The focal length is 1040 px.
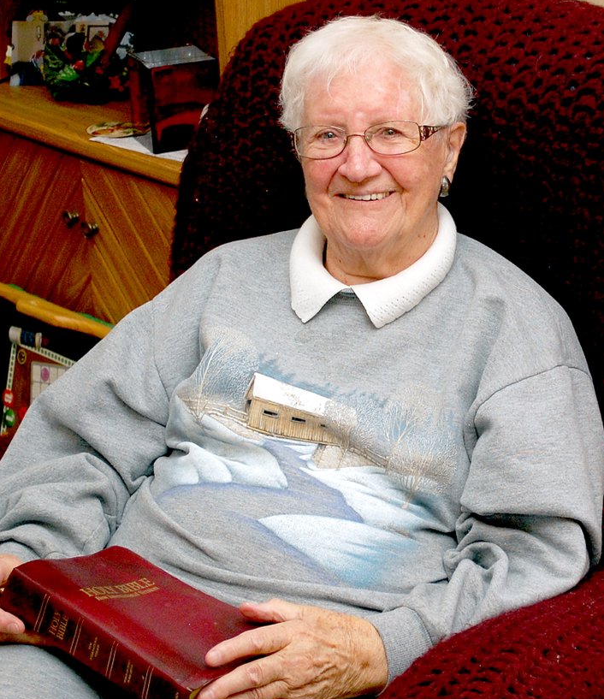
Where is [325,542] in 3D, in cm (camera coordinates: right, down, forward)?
(3, 25, 135)

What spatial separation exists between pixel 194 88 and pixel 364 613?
1.24m

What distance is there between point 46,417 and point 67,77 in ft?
4.22

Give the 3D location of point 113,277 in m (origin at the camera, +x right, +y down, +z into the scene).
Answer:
(-0.43, -0.16, 2.35)

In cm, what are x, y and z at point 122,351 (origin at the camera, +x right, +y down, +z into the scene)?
(-27, 0, 155)

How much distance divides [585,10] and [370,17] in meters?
0.30

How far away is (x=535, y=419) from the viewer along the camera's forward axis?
1.27 m

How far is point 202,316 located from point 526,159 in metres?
0.51

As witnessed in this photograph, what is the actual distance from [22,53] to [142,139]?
2.48 ft

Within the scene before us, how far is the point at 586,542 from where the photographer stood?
4.26 feet

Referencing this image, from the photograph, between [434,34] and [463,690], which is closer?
[463,690]

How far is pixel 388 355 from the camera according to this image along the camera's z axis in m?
1.40

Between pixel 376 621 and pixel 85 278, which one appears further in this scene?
pixel 85 278

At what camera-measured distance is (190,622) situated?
3.99 ft

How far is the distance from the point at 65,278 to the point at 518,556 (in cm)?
152

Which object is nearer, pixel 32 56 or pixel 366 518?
pixel 366 518

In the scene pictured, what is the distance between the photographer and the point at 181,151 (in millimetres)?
2162

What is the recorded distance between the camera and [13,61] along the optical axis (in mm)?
2764

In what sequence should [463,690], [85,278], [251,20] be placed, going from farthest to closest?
[85,278] > [251,20] > [463,690]

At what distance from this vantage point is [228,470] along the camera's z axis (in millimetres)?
1442

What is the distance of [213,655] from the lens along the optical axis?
114 centimetres

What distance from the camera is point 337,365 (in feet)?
4.66

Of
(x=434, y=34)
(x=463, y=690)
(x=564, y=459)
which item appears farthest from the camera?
(x=434, y=34)
